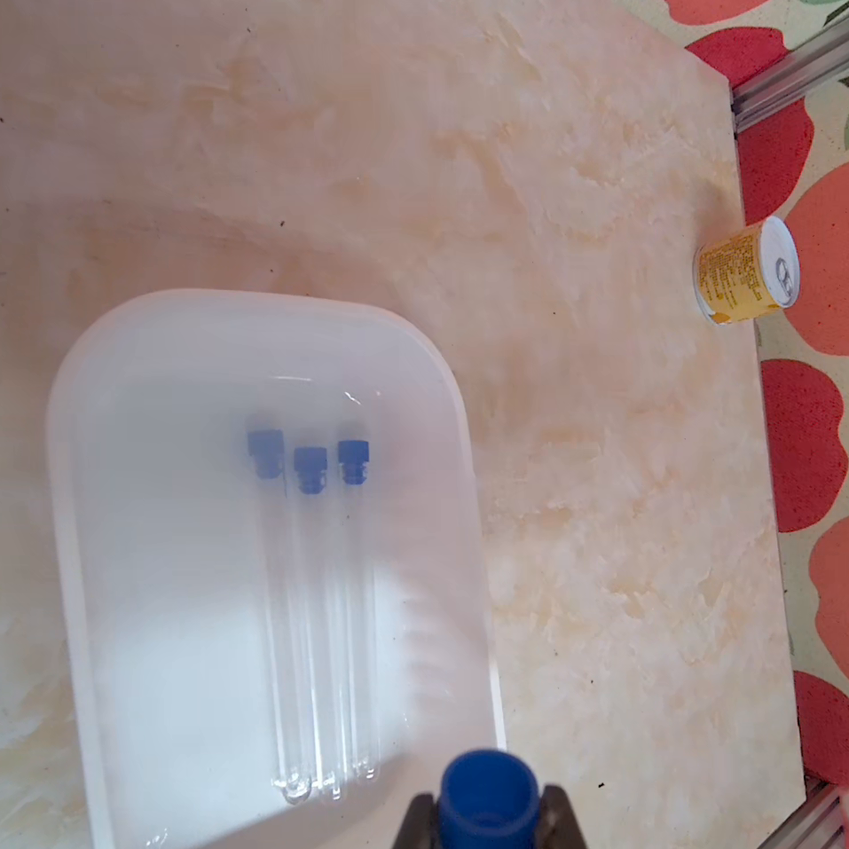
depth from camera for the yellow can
Approx. 51.6 cm
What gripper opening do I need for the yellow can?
Approx. 9.1 cm
